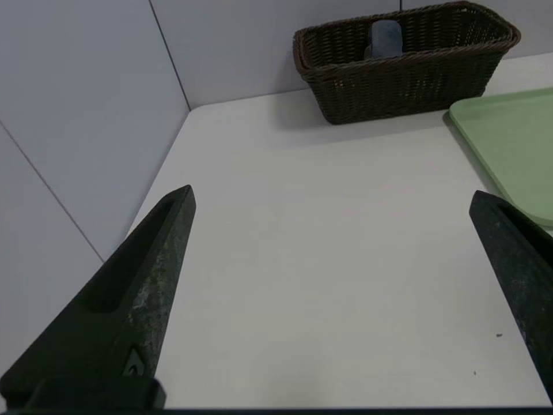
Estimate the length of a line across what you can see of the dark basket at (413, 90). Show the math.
Real span ≈ 26.5 cm
Edges: (303, 79), (515, 44)
Span in pixels = √((515 - 303)² + (79 - 44)²) = 215 px
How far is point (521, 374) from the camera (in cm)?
24.8
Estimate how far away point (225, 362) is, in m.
0.294
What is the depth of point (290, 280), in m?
0.347
